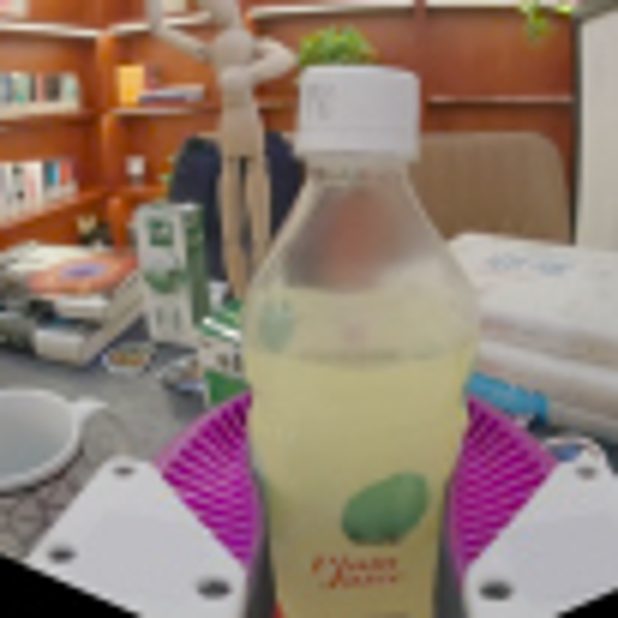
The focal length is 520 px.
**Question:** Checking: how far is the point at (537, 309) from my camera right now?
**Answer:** 0.33m.

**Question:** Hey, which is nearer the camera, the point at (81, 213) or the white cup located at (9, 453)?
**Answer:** The white cup located at (9, 453).

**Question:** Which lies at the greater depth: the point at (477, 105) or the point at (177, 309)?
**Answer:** The point at (477, 105).

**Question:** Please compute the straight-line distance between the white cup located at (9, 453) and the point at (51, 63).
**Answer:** 2.62m.

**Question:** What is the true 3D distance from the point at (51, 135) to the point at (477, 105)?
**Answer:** 2.12m.

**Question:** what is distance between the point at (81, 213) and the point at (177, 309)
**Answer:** 2.55m.

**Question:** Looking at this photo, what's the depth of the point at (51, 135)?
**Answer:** 2.36m.

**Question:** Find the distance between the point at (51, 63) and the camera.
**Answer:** 2.21m.

